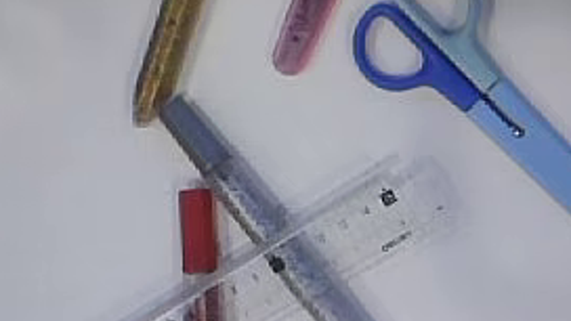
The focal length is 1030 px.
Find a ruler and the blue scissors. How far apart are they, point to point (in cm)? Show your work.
Ruler: pixel (389, 210), depth ≈ 37.8 cm
Blue scissors: pixel (460, 70), depth ≈ 38.0 cm
Offset in the image plane ≈ 5.8 cm
Depth offset = 38.0 - 37.8 = 0.2 cm
Straight-line distance = √(offset in the image plane² + depth offset²) = √(5.8² + 0.2²) = 5.8 cm
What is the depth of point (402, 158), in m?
0.39
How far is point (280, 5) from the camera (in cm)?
40.6
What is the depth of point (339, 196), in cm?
39.7
